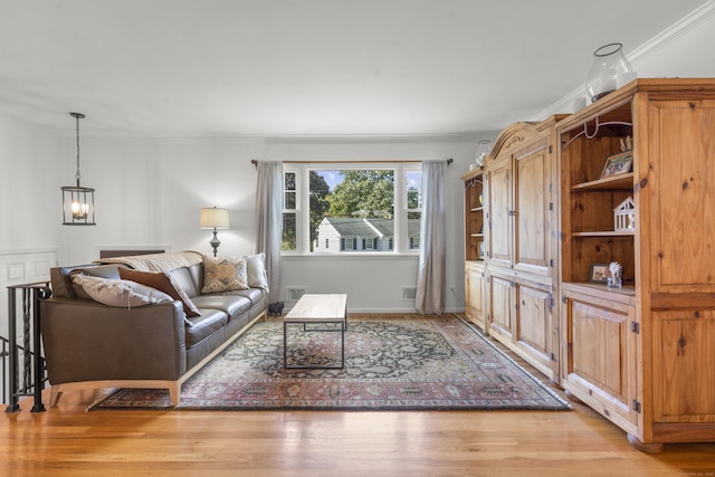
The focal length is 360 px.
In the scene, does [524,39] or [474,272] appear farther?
[474,272]

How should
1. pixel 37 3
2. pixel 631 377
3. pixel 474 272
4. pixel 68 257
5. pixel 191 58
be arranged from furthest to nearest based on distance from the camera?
1. pixel 68 257
2. pixel 474 272
3. pixel 191 58
4. pixel 37 3
5. pixel 631 377

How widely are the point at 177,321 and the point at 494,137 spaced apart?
4490 mm

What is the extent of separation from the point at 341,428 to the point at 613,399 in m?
1.52

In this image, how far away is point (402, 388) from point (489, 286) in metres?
1.70

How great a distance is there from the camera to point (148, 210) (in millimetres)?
5062

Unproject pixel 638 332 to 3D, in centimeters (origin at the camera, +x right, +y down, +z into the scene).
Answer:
(141, 47, 180)

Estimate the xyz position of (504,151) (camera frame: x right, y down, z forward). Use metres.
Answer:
(1.39, -0.83, 3.40)

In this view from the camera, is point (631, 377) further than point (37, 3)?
No

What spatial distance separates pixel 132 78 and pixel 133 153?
220cm

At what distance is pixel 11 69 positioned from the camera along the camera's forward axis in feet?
9.84

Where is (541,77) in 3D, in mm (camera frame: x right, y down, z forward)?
(1649, -1443, 3219)

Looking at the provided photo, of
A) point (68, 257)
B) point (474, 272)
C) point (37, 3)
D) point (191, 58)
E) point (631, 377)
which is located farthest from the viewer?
point (68, 257)

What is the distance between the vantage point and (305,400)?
2377mm

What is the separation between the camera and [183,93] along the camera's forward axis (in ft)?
11.5

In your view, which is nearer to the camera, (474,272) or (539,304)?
(539,304)

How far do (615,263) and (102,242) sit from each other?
19.4ft

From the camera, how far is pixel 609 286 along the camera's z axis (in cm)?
210

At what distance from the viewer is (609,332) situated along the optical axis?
2010 millimetres

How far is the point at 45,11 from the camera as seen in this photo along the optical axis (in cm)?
224

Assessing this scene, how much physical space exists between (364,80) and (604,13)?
1784mm

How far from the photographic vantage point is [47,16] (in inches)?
89.9

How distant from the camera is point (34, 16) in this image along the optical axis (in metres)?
2.28
